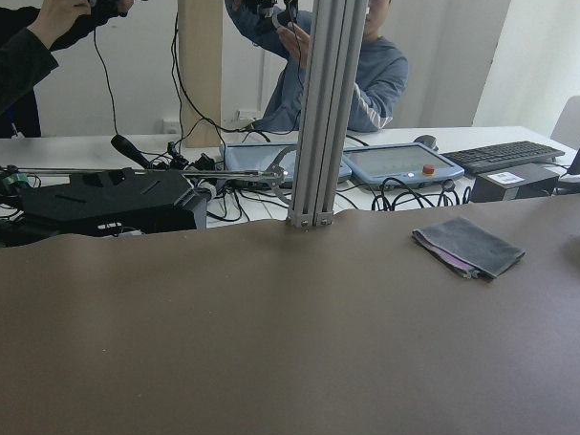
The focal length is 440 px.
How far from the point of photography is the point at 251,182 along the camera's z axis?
1005 millimetres

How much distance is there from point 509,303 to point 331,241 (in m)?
0.253

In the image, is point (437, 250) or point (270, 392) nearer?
point (270, 392)

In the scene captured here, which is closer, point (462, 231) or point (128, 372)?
point (128, 372)

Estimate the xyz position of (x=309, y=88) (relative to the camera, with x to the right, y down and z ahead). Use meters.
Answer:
(0.025, -0.168, 0.581)

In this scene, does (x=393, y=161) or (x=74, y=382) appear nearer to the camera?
(x=74, y=382)

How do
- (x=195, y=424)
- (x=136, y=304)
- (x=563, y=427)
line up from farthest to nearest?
(x=136, y=304) → (x=563, y=427) → (x=195, y=424)

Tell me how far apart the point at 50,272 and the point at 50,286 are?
0.026m

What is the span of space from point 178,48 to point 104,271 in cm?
74.1

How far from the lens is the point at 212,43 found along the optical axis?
108.6cm

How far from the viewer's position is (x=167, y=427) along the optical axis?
37.9 centimetres

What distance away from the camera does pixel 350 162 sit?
1.150m

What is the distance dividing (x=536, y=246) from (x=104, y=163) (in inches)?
36.23

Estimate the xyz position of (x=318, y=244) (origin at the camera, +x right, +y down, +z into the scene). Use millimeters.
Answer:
(42, 39, 655)

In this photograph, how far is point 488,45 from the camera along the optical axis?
2.190 m

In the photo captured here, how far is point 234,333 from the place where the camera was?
484 mm

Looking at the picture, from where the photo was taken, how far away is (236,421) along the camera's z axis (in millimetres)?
392

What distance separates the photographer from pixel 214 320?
0.497 m

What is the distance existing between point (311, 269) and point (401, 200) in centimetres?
51.6

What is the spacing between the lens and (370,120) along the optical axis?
55.35 inches

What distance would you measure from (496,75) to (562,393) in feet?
7.061

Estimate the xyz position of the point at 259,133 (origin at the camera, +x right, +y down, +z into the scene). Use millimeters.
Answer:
(-90, -246, 1304)

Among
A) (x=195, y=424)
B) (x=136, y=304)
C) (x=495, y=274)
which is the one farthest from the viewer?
(x=495, y=274)
